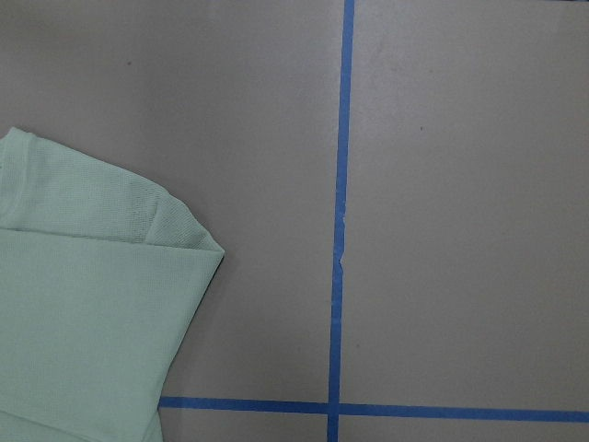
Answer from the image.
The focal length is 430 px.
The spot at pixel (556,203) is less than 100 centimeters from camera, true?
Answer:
yes
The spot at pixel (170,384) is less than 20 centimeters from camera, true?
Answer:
no
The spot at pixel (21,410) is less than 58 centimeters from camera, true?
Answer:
yes
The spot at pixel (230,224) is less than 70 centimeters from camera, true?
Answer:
yes
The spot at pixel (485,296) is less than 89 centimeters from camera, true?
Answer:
yes
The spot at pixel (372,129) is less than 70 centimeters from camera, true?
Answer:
yes
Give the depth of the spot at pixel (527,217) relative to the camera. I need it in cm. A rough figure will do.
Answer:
40
